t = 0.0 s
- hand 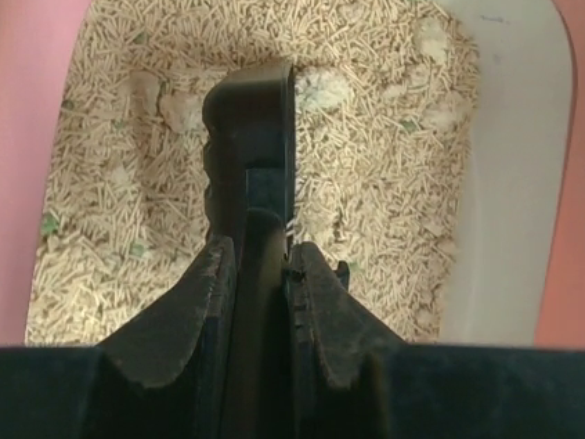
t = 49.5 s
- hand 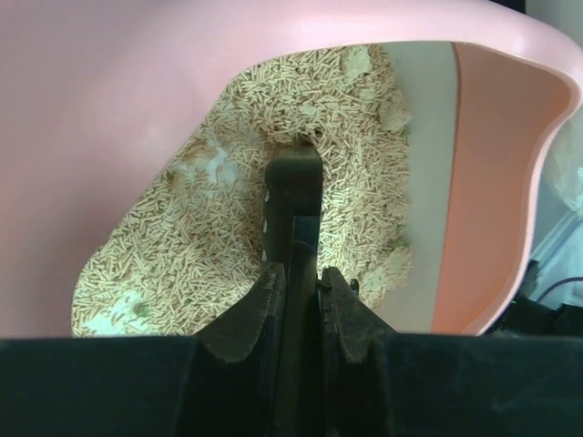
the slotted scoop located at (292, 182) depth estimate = 0.178 metres
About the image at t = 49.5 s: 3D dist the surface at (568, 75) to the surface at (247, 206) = 0.178 metres
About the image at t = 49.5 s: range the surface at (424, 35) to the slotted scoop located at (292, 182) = 0.085 metres
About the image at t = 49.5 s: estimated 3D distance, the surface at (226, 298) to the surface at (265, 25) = 0.211 metres
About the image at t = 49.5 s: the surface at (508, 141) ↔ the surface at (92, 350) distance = 0.230 metres
